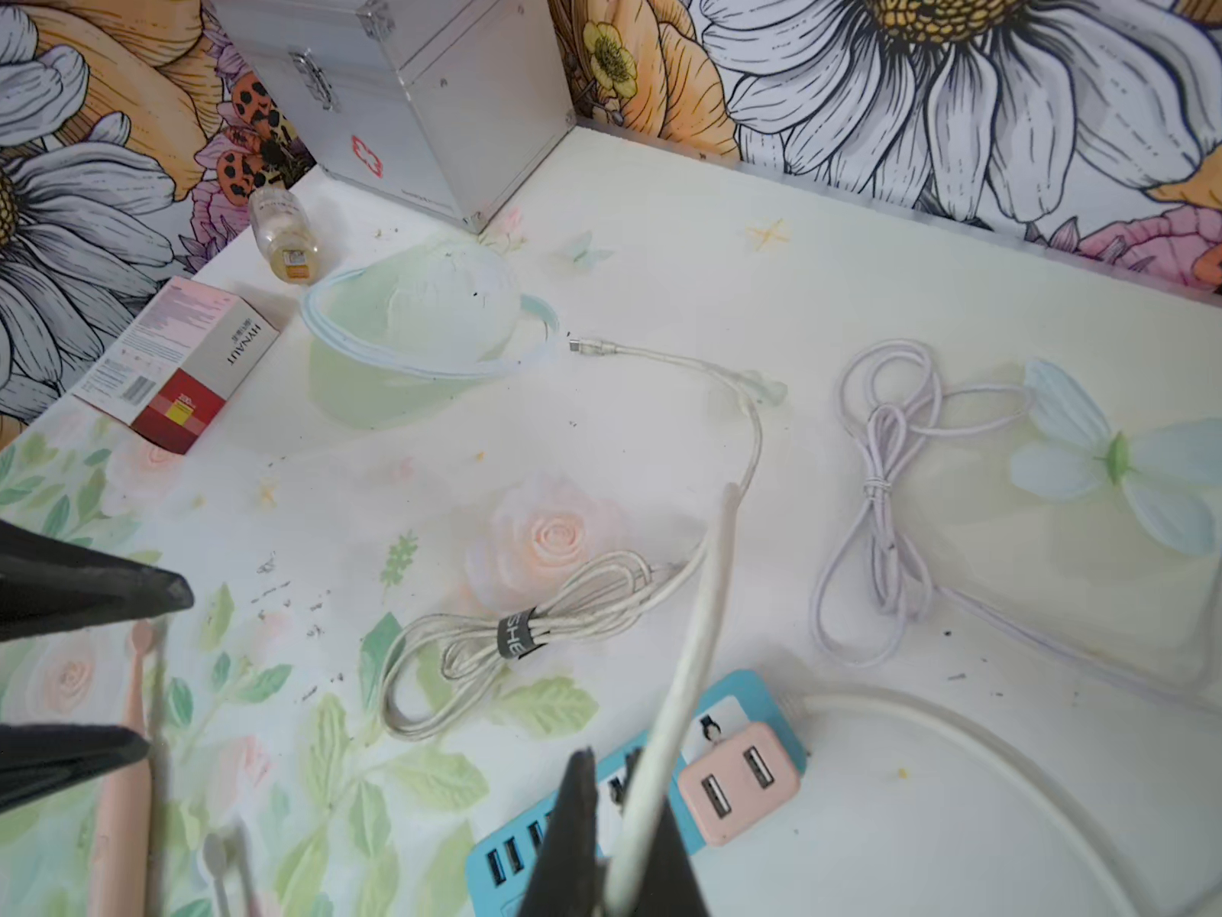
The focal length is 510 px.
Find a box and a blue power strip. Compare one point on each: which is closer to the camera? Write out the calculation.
Box: pixel (166, 374), depth ≈ 41.7 cm
Blue power strip: pixel (737, 704), depth ≈ 23.7 cm
Compare the depths: 23.7 < 41.7
Closer: blue power strip
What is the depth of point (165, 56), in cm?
50.9
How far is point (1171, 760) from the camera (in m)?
0.218
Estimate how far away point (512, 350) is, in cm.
40.8
